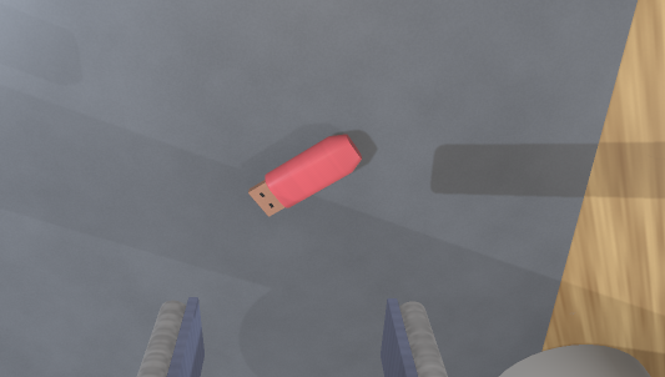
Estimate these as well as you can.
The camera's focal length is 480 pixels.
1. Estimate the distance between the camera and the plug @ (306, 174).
18.1 centimeters
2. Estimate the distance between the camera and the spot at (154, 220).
20.0 centimeters
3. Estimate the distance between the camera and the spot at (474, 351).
25.4 centimeters
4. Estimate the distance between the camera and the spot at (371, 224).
20.7 centimeters
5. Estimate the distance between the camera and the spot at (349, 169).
18.1 centimeters
